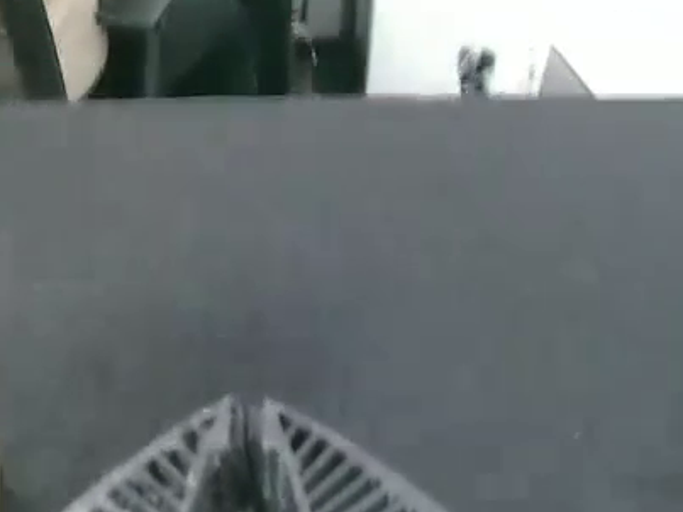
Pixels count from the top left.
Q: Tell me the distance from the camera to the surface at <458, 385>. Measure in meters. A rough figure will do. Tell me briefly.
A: 0.27 m.
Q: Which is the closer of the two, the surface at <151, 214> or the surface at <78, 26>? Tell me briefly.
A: The surface at <151, 214> is closer to the camera.
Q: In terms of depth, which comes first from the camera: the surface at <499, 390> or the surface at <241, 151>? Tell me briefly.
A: That's the surface at <499, 390>.
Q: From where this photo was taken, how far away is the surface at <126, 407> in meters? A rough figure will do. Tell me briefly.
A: Looks like 0.26 m.
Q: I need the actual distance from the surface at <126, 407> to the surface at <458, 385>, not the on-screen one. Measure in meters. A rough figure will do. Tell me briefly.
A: Roughly 0.12 m in a straight line.
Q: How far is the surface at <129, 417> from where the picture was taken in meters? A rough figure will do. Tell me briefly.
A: Roughly 0.26 m.
